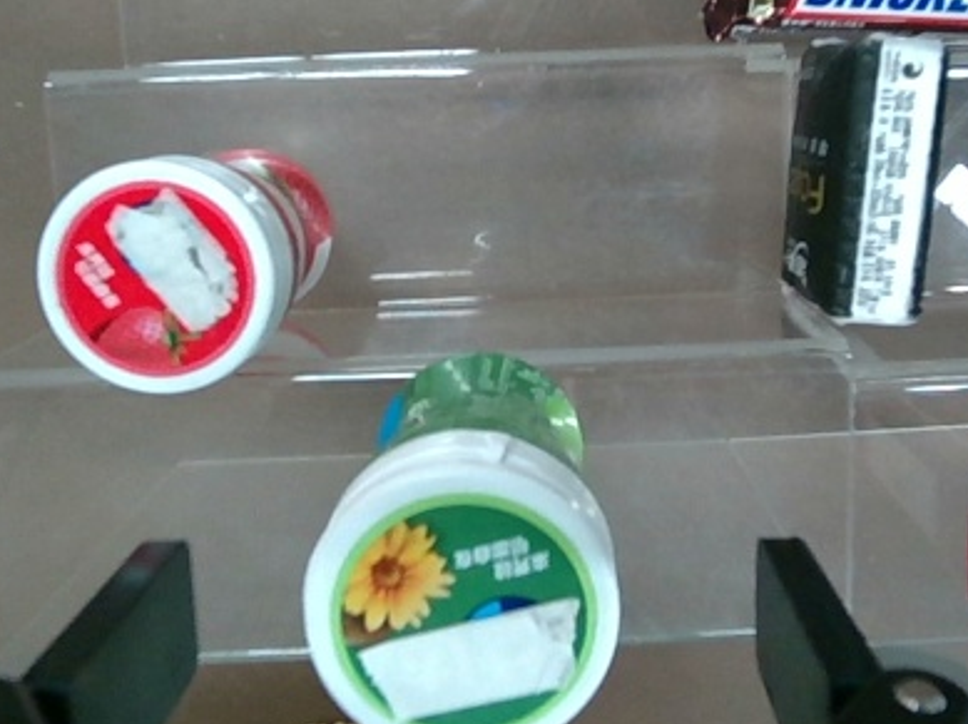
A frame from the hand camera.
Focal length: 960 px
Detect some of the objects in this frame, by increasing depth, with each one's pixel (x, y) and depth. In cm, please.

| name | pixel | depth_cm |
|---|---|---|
| red jar with white lid | [170, 272] | 21.8 |
| black small box | [867, 118] | 24.8 |

